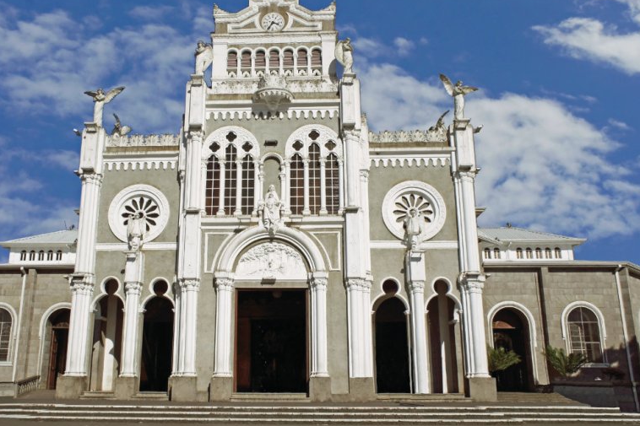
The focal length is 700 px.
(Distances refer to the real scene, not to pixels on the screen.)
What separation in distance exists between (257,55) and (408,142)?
847 cm

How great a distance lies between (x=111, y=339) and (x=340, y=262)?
36.1 feet

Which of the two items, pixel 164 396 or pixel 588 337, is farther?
pixel 588 337

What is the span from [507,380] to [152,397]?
16972 millimetres

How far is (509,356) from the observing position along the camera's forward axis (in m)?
29.9

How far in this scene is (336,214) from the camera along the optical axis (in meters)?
29.3

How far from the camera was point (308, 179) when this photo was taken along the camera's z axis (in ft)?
98.5

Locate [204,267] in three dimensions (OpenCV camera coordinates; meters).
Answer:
(-4.74, 2.26, 28.64)

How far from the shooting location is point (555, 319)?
3347 cm

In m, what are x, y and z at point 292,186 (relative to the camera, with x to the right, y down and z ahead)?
(-1.19, -1.17, 30.07)

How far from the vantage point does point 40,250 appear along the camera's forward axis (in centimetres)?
3833

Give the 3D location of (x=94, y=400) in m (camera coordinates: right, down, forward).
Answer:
(-8.55, 7.12, 26.40)

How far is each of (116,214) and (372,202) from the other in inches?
439

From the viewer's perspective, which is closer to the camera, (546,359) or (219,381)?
(219,381)

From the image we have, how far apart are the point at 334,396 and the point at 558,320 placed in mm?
12629

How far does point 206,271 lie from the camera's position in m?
28.6

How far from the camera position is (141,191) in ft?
99.9

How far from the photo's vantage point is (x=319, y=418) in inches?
836

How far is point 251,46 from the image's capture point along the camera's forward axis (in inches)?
1308

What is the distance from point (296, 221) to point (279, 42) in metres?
9.49
